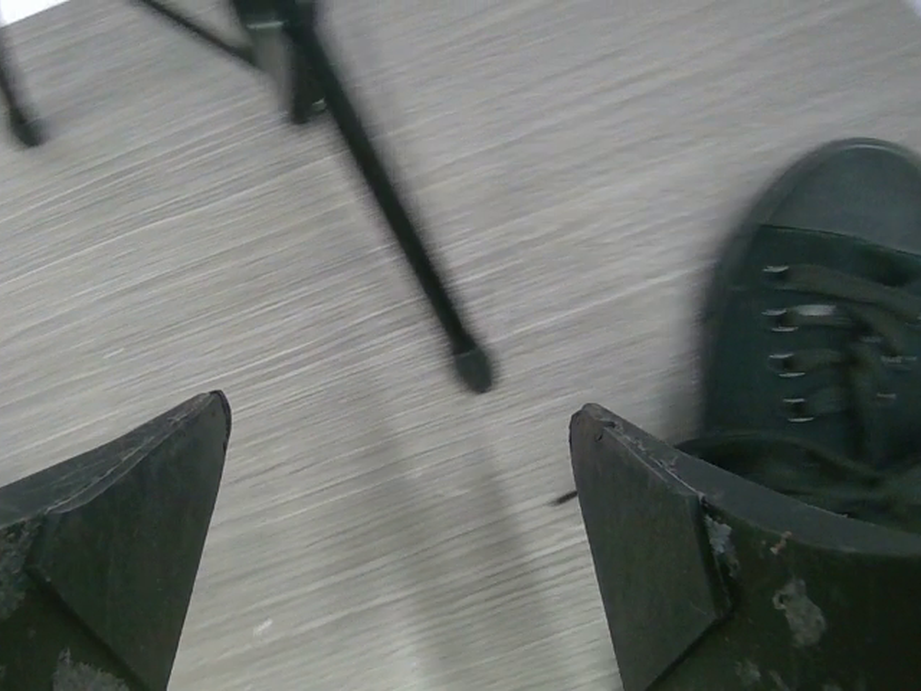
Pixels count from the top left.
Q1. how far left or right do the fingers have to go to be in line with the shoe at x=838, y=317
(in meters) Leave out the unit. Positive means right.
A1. +0.148

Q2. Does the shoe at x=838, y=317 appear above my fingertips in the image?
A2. yes

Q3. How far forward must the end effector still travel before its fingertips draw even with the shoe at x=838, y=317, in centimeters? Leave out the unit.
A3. 5.8

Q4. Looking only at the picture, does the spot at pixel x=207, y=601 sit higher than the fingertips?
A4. no

